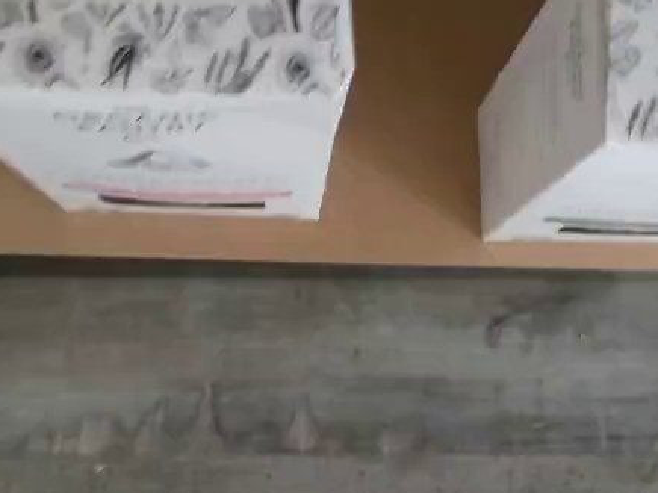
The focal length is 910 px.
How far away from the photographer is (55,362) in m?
0.484

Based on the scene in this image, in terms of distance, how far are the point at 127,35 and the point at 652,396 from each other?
1.190 feet

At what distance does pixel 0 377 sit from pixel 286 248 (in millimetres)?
174

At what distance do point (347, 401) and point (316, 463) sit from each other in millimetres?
36

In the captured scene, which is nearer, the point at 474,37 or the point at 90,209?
the point at 90,209

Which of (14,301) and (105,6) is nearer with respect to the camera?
(105,6)

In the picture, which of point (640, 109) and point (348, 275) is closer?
point (640, 109)

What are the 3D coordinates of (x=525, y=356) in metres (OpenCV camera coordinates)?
(0.107, 0.060, 0.496)

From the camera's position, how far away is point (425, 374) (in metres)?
0.492

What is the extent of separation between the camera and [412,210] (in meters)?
0.436

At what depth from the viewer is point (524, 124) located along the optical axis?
344 mm

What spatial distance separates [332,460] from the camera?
480mm

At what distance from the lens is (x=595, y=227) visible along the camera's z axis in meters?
0.387

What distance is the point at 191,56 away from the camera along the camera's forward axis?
0.828ft

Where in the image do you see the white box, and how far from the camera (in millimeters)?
[643,102], 255 millimeters

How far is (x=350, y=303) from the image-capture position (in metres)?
0.497

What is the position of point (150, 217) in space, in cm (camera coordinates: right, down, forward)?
(-8.4, -1.4, 42.6)

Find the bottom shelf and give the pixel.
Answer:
[419,102]

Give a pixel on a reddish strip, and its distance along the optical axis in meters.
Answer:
[189, 195], 0.369 meters

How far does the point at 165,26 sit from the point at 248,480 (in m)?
0.289
